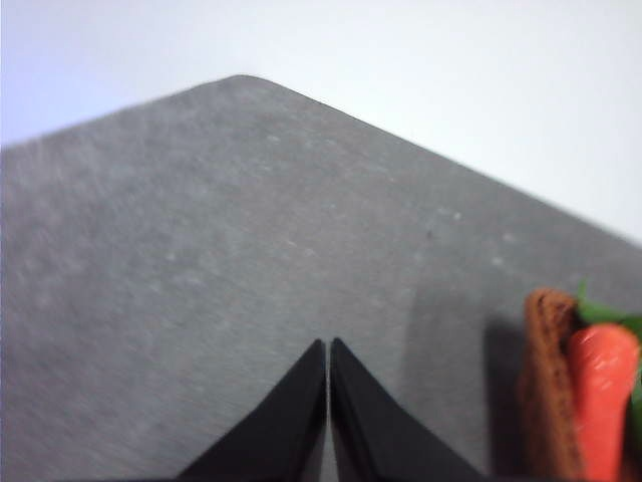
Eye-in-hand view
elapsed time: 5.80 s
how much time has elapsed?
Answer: 5.80 s
Give me the depth of the surface at (106, 340). (Unit: cm) Digits only.
Answer: 25.0
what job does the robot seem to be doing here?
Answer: it's hard to be sure, but it may be picking things from or placing them into a container on the table.
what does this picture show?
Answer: a grey tabletop seen from a gripper camera, with dark gripper tips at the bottom and a brown container holding something red and green at the right edge.
Could you estimate how far the dark table located at (202, 261) is from the camera (cm)? Digits only.
Answer: 32.9
Say how far the surface at (106, 340) is from the dark table located at (202, 261). (Unit: cm) Digits only.
Answer: 9.3
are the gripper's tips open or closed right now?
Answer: closed or nearly closed
